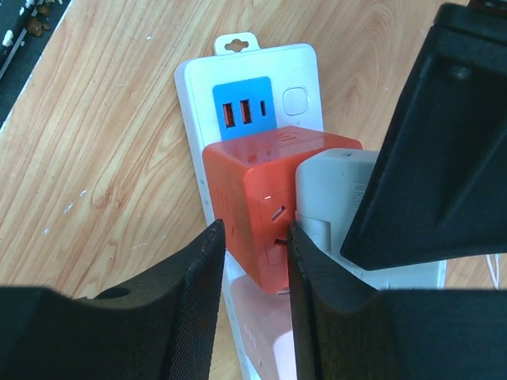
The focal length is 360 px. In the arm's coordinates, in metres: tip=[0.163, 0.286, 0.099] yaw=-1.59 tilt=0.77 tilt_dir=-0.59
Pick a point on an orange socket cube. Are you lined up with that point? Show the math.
Orange socket cube: at (251, 162)
Going straight down, the gripper lands at: (255, 226)
Gap right in the image ≈ -0.002 m
Gap up in the image ≈ 0.028 m
Image right, in the arm's axes = (cos(yaw), sin(yaw)) = (cos(-1.59), sin(-1.59)) = (-0.019, -1.000)
Image up, in the arm's axes = (-sin(yaw), cos(yaw)) = (1.000, -0.019)
Move = gap right × image right + gap up × image up = -0.002 × (-0.019, -1.000) + 0.028 × (1.000, -0.019) = (0.028, 0.001) m
Target = tip + move = (0.163, 0.286) + (0.028, 0.001) = (0.191, 0.287) m
Distance to move = √(0.028² + 0.001²) = 0.028 m
Lined up (within 0.02 m)? 0.028 ≥ 0.02, so no
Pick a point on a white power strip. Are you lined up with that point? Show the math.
White power strip: at (286, 63)
Going straight down, the gripper lands at: (255, 226)
Gap right in the image ≈ 0.044 m
Gap up in the image ≈ 0.071 m
Image right, in the arm's axes = (cos(yaw), sin(yaw)) = (cos(-1.59), sin(-1.59)) = (-0.019, -1.000)
Image up, in the arm's axes = (-sin(yaw), cos(yaw)) = (1.000, -0.019)
Move = gap right × image right + gap up × image up = 0.044 × (-0.019, -1.000) + 0.071 × (1.000, -0.019) = (0.070, -0.045) m
Target = tip + move = (0.163, 0.286) + (0.070, -0.045) = (0.233, 0.241) m
Distance to move = √(0.070² + (-0.045)²) = 0.083 m
Lined up (within 0.02 m)? 0.083 ≥ 0.02, so no
